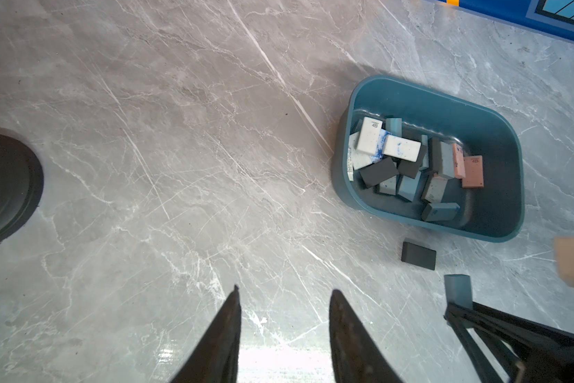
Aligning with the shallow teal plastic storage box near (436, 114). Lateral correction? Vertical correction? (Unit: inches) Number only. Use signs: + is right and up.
8.4, 0.3
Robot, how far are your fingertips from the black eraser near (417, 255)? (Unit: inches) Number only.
11.1
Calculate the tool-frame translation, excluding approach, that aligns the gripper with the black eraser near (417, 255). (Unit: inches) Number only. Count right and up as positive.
6.9, -5.8
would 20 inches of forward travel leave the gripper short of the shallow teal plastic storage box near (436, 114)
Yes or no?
No
